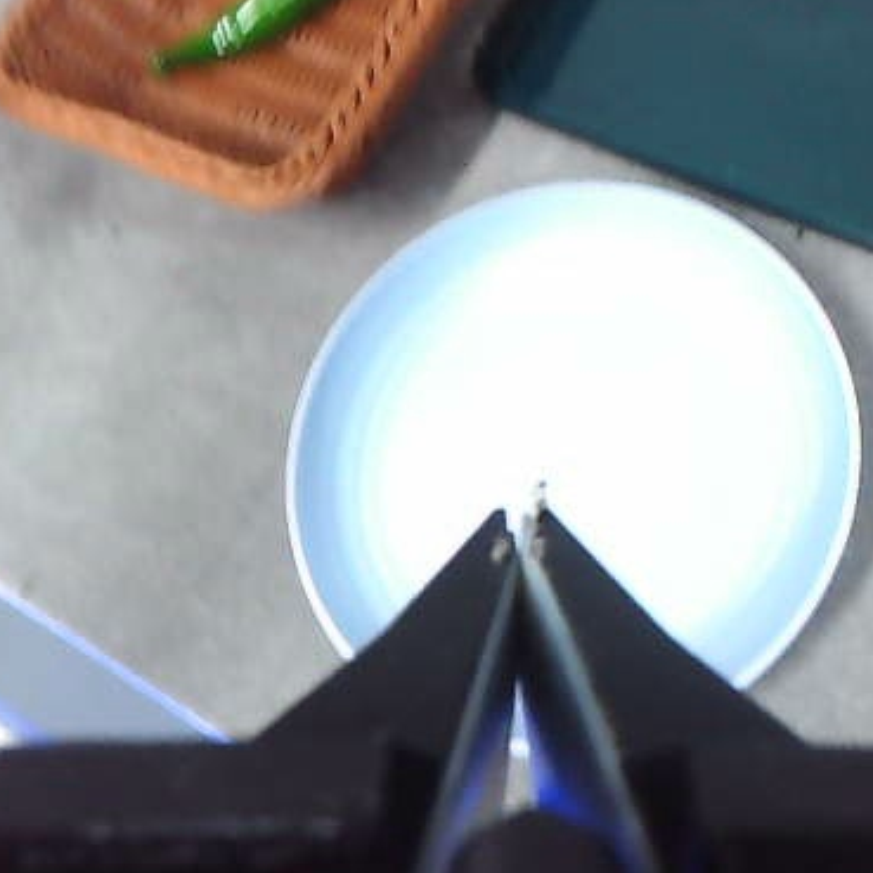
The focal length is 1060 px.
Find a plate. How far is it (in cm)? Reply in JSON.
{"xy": [604, 344], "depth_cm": 39.4}
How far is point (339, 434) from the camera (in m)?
0.41
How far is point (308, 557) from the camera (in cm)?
38.3
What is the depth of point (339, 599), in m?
0.38
